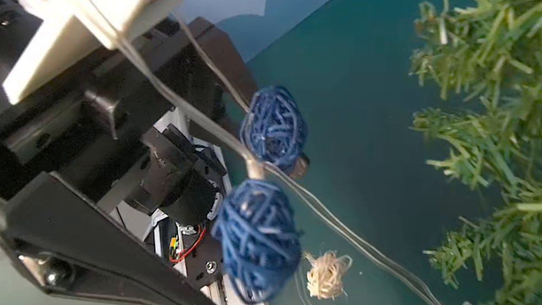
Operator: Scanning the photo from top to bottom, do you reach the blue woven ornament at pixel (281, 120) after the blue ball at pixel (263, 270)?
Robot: No
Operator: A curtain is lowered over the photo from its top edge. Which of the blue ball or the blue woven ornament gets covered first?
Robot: The blue woven ornament
